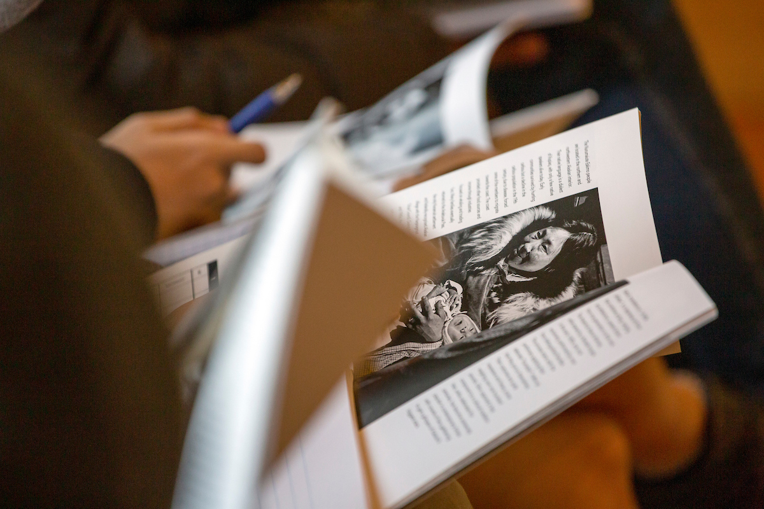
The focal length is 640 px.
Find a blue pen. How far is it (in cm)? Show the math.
Pixel: (265, 103)
Edges: (230, 128), (302, 76)
Apparent span = √((302 − 230)² + (128 − 76)²) = 89 px
True span ≈ 8.0 cm
Distance from the camera = focal length × true span / apparent span = 640 × 8.0 / 89 = 57.5 cm
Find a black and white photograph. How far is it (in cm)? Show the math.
Pixel: (496, 280)
Edges: (354, 370), (601, 217)
Apparent span = √((601 − 354)² + (370 − 217)²) = 291 px
True span ≈ 16.1 cm
Distance from the camera = focal length × true span / apparent span = 640 × 16.1 / 291 = 35.4 cm
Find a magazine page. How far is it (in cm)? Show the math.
Pixel: (426, 112)
Edges: (358, 163), (513, 28)
Apparent span = √((513 − 358)² + (163 − 28)²) = 206 px
True span ≈ 17.6 cm
Distance from the camera = focal length × true span / apparent span = 640 × 17.6 / 206 = 54.7 cm
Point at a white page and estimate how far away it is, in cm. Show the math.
Pixel: (547, 184)
Edges: (379, 200), (645, 184)
Apparent span = √((645 − 379)² + (200 − 184)²) = 266 px
True span ≈ 14.8 cm
Distance from the camera = focal length × true span / apparent span = 640 × 14.8 / 266 = 35.6 cm
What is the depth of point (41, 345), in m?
0.191
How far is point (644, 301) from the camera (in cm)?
32.9
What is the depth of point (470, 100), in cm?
51.5
